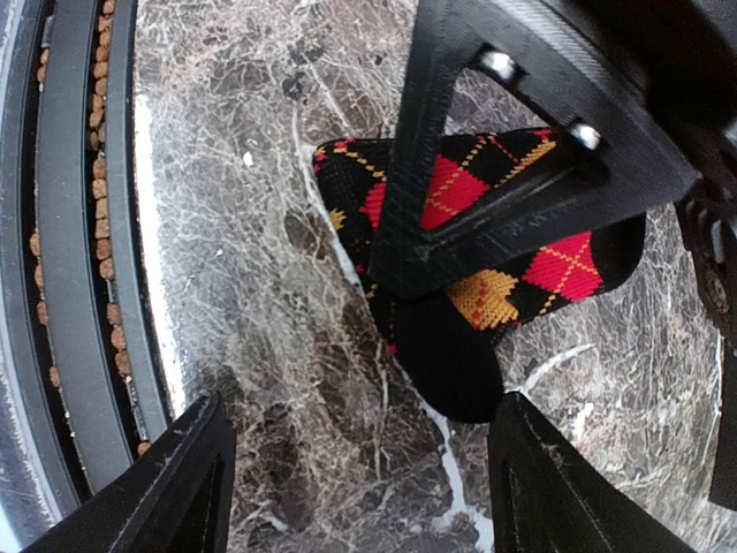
closer: pixel [462, 229] or pixel [111, 236]: Pixel [462, 229].
est. distance pixel [243, 401] to pixel [142, 66]: 131 mm.
est. distance pixel [457, 342] to pixel [440, 267]: 25 mm.
Distance (pixel [462, 229], pixel [111, 236]): 113 mm.
camera range to pixel [440, 267]: 96 mm.
